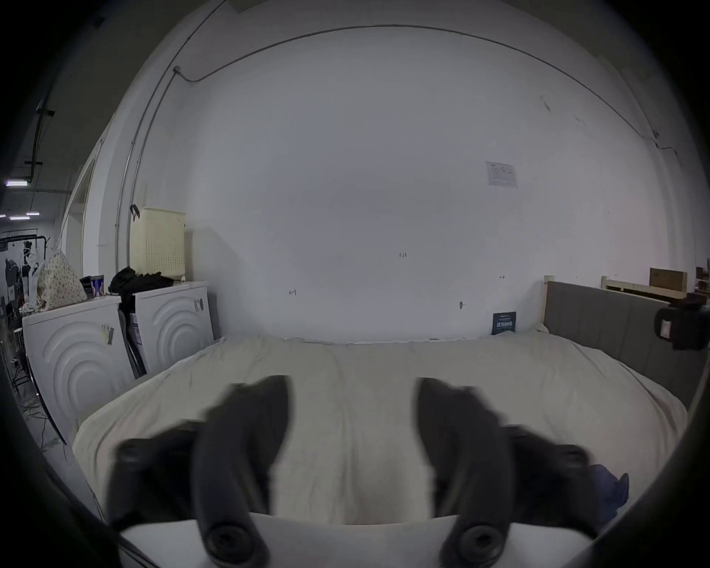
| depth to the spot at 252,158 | 1159 mm |
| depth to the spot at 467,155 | 999 mm |
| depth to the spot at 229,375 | 677 mm |
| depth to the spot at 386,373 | 742 mm |
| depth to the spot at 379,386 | 656 mm |
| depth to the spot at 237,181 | 1193 mm |
